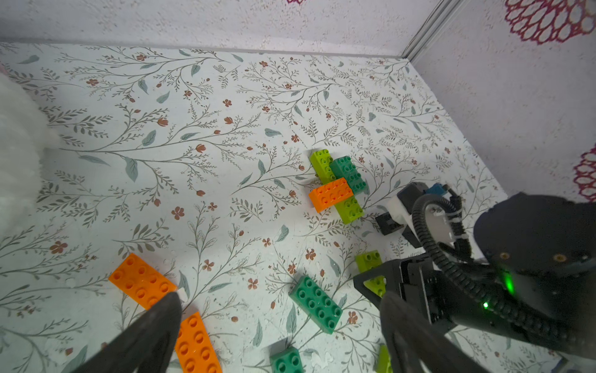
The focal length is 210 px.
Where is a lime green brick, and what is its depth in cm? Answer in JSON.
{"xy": [350, 211], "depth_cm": 34.1}
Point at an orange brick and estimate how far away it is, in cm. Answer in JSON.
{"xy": [135, 277], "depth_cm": 23.0}
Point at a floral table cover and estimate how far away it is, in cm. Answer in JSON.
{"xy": [178, 172], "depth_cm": 31.4}
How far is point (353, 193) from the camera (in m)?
0.338
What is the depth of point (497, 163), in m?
0.561
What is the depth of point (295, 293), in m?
0.269
